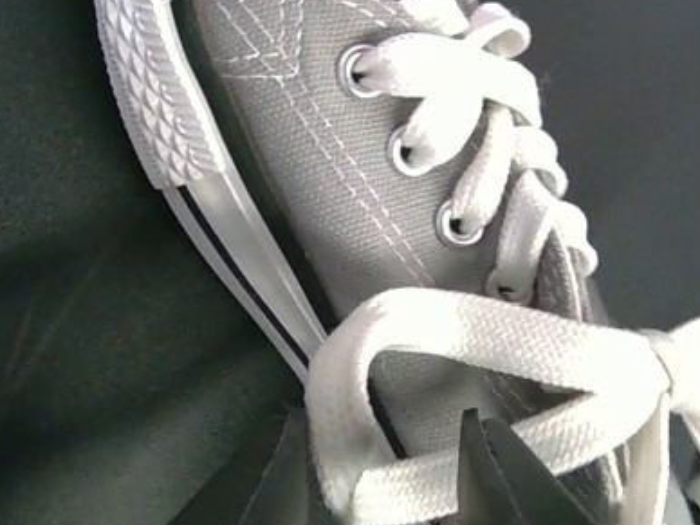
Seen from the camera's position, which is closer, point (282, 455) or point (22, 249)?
point (282, 455)

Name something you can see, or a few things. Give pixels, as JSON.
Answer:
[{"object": "laces", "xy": [522, 350]}]

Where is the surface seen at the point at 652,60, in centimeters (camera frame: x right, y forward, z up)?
(13.2, 29.9, 8.8)

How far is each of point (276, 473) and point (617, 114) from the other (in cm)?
23.5

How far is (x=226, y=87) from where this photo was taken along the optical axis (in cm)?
11.9

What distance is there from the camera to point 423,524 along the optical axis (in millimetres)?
144

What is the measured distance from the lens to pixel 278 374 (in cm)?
15.2

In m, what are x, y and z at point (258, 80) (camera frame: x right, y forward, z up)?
(-0.015, 0.116, 0.030)

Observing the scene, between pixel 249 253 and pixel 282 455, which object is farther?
pixel 249 253

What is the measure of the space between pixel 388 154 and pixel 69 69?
6.3cm

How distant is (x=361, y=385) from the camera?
0.343 feet

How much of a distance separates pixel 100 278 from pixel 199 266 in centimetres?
2.0

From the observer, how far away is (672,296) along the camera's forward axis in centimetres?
27.4

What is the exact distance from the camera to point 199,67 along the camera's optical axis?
0.389 feet

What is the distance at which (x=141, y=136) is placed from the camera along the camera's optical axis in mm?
129

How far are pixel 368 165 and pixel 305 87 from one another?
0.017 meters

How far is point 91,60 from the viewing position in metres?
0.135
